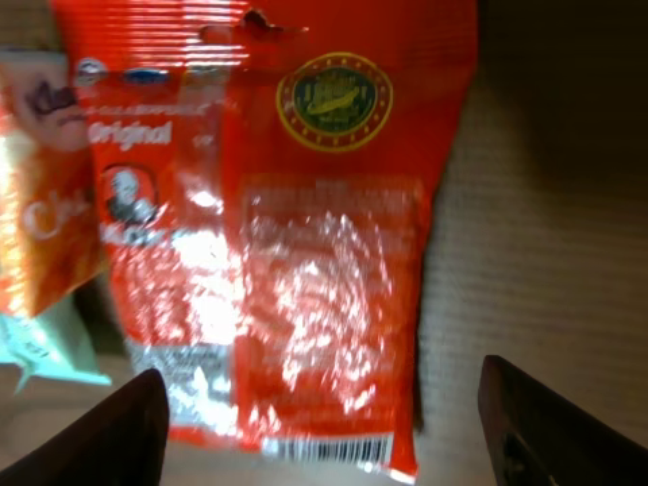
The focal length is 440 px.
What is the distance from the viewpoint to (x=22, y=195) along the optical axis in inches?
4.52

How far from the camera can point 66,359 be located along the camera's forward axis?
17.1cm

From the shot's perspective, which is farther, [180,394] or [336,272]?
[180,394]

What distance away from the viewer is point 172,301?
0.414 ft

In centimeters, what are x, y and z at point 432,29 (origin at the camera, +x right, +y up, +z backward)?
(2.8, 5.5, -11.2)

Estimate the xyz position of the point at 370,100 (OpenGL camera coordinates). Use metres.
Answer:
(0.012, 0.036, -0.110)

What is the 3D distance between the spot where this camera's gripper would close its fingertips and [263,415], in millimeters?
51

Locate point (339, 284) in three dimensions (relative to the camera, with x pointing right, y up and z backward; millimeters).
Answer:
(4, -11, -119)

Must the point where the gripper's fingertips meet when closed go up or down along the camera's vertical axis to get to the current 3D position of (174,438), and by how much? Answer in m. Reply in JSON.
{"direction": "down", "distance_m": 0.032}

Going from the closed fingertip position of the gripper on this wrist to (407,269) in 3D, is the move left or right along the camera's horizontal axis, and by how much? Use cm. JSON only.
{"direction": "right", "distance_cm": 2.5}

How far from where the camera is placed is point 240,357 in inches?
5.17

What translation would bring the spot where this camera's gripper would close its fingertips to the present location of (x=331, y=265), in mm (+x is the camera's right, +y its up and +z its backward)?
(5, 28, -22)

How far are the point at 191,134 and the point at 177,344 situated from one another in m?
0.063

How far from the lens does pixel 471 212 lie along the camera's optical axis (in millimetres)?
136

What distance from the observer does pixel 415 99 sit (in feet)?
0.362

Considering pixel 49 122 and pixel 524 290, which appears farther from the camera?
pixel 524 290

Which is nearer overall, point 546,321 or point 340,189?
point 340,189

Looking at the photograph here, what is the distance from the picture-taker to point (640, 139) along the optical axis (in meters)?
0.119

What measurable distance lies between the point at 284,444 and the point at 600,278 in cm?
11.2

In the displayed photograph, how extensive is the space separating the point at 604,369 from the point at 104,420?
0.146m

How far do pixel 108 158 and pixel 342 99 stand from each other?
64mm

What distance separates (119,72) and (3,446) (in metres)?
0.240

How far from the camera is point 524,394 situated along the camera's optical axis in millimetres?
79

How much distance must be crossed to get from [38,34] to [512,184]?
16.6 cm

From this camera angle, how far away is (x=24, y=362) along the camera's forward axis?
7.00 inches
